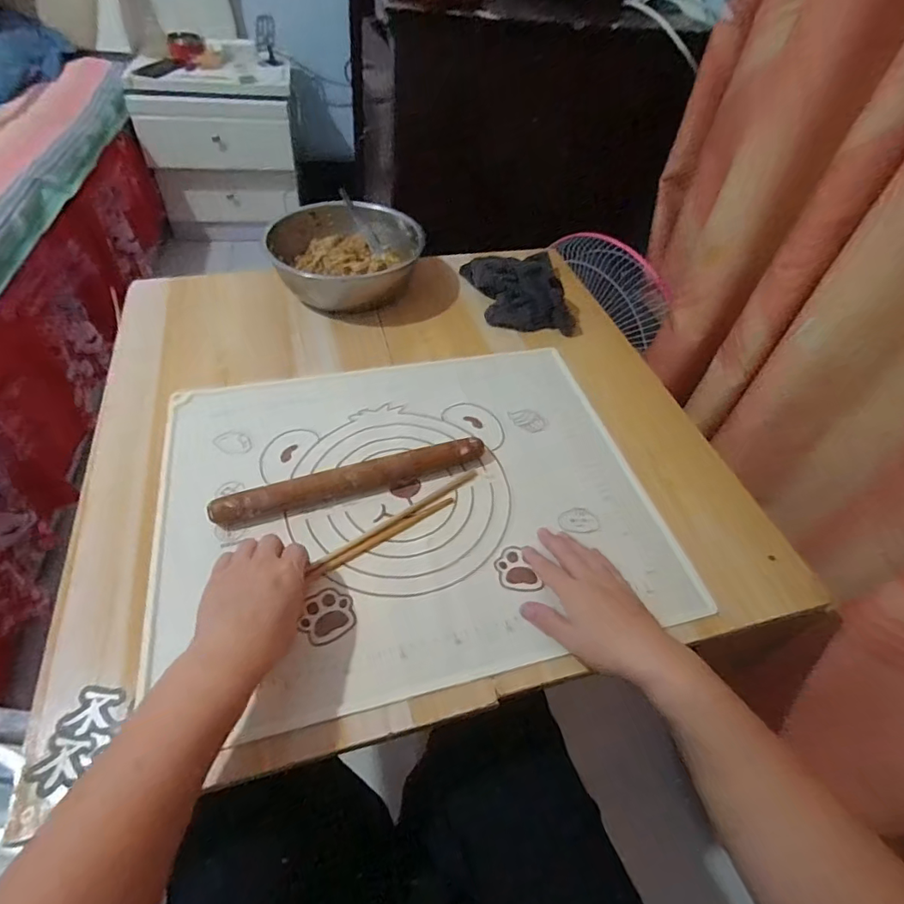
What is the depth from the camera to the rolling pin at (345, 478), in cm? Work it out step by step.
Edge pixels: (208, 518), (485, 449)
True size across the line of sight ≈ 29.6 cm
Size in pixels = √((485 - 208)² + (518 - 449)²) = 285 px
Focal length ≈ 520 px
Distance from the camera = focal length × true size / size in pixels = 520 × 29.6 / 285 = 54.0 cm
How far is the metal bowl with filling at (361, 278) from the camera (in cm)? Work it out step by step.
Edge pixels: (265, 246), (424, 246)
True size across the line of sight ≈ 24.1 cm
Size in pixels = 424 - 265 = 159 px
Distance from the camera = focal length × true size / size in pixels = 520 × 24.1 / 159 = 78.8 cm
